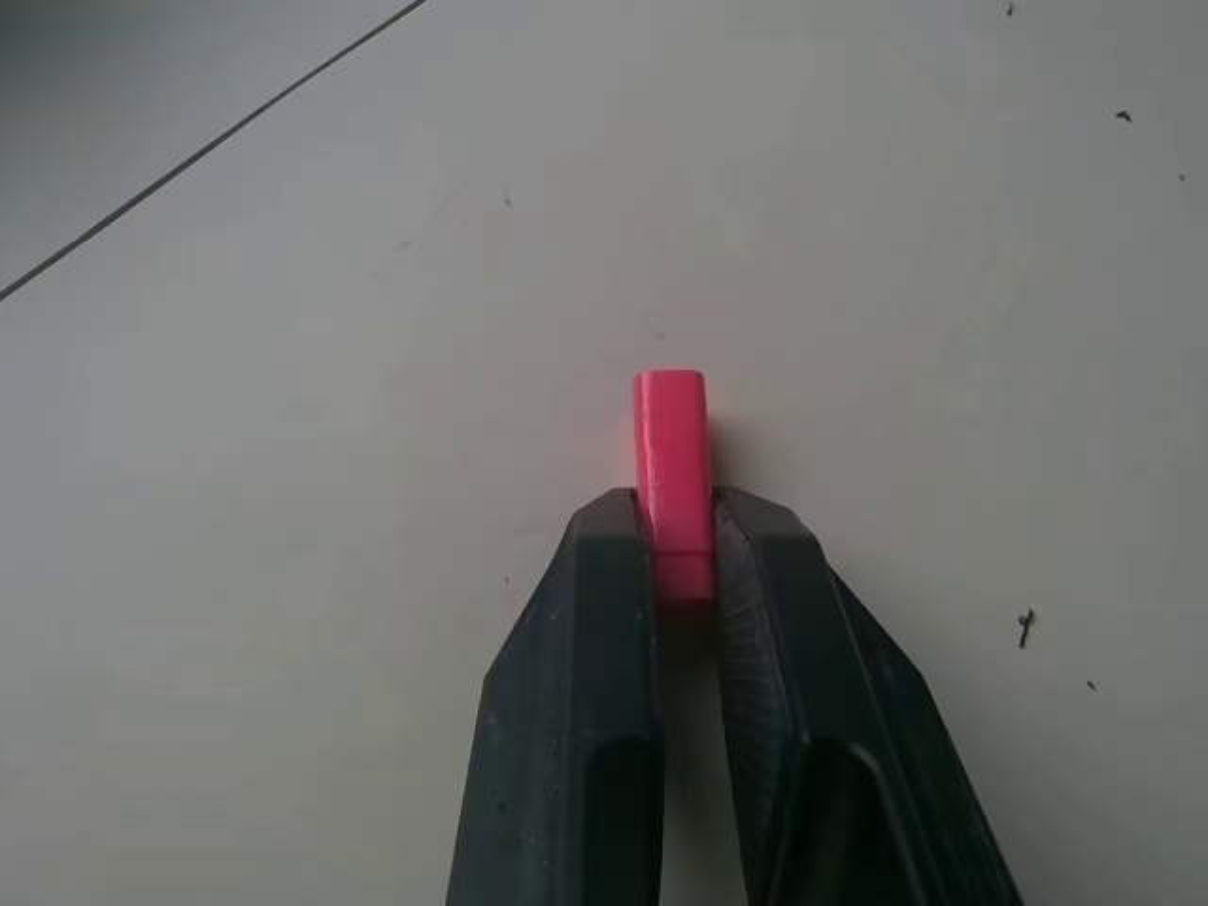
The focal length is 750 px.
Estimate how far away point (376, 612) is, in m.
0.10
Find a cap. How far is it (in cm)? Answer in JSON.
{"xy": [674, 482], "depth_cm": 9.5}
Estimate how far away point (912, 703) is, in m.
0.07
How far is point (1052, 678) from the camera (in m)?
0.10
